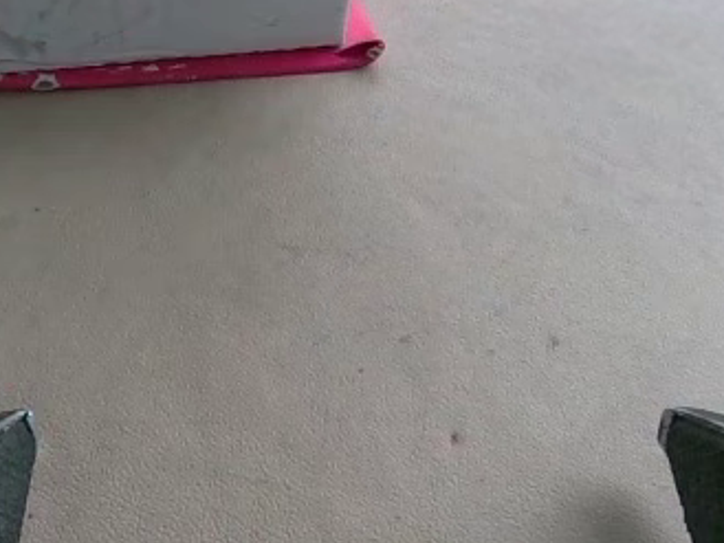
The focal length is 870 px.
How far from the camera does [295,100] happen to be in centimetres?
17.0

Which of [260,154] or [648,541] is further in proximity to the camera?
[260,154]

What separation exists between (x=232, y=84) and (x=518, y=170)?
0.06 m

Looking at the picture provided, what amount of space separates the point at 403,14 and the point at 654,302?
9.0cm

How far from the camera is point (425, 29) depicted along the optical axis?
7.57 inches

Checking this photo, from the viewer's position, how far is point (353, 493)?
0.11 meters

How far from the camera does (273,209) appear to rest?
5.74 inches

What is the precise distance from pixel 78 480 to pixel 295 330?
0.04 meters

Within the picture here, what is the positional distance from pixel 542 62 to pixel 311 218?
71 mm

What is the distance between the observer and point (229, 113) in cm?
16.6

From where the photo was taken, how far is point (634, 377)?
0.13 m

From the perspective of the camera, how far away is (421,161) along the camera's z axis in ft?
0.52

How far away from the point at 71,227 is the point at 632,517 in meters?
0.09

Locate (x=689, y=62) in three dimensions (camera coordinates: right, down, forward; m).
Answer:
(0.068, -0.043, 0.193)

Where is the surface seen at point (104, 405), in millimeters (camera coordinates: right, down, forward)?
(-34, 18, 113)

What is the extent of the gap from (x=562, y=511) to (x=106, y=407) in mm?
60

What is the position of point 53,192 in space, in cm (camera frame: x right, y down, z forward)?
(-5.2, -1.4, 14.5)

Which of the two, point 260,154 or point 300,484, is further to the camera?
point 260,154

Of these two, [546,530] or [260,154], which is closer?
[546,530]

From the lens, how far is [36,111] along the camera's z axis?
162mm

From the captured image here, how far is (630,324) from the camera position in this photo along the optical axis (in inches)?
5.33
